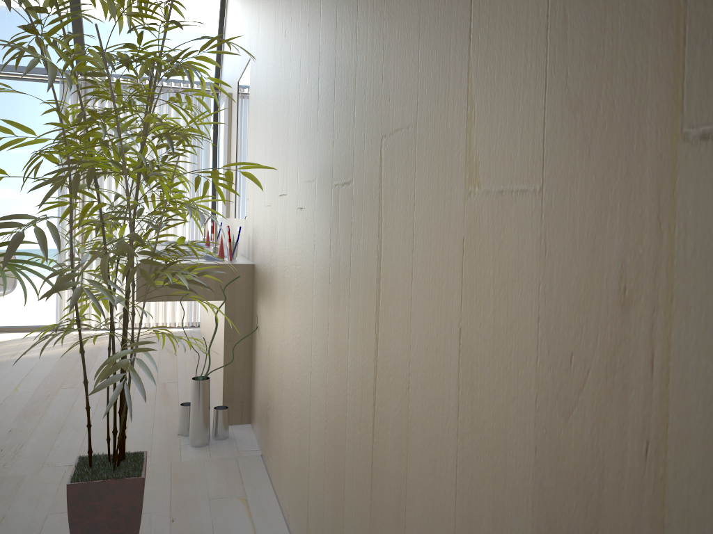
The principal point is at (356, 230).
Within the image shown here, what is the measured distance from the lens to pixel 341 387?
56.2 inches

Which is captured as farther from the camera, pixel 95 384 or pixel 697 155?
pixel 95 384

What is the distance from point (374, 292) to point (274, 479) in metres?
1.38

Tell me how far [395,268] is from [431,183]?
0.68 ft

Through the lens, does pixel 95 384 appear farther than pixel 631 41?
Yes

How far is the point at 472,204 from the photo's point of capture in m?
0.82

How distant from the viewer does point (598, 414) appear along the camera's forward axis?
576 mm

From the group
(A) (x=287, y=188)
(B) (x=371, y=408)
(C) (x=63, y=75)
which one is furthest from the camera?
(C) (x=63, y=75)

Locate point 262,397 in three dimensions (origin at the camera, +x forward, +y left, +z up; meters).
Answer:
(2.62, 0.40, -0.71)

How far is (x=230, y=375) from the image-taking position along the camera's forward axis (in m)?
2.93

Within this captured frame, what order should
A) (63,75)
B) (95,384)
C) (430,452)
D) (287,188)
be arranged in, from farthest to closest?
(63,75) → (287,188) → (95,384) → (430,452)

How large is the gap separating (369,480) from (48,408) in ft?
8.23

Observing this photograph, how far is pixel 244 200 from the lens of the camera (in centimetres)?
343

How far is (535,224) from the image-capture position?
682 mm

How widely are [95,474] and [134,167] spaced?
875 millimetres

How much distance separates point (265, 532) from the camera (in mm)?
1964

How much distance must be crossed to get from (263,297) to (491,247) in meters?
1.97

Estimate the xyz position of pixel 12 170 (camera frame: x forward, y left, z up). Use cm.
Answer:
(1402, 782, 135)

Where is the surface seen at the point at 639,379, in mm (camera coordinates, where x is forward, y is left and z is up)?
(526, -242, -128)

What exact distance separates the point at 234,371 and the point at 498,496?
2348 millimetres

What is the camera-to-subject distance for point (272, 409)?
235 centimetres

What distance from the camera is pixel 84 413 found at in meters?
3.06

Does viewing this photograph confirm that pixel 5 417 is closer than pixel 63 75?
Yes
